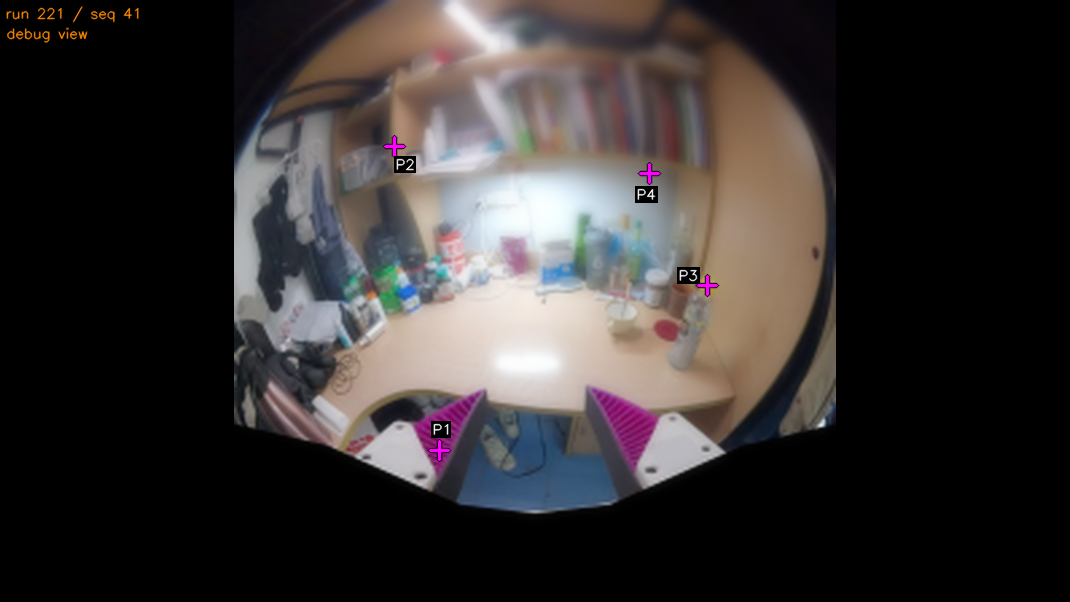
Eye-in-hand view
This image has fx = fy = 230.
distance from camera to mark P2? 21.8 inches
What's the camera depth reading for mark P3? 15.0 inches
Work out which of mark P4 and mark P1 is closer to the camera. mark P1
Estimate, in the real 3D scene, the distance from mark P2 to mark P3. 39.0 inches
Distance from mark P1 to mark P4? 43.6 inches
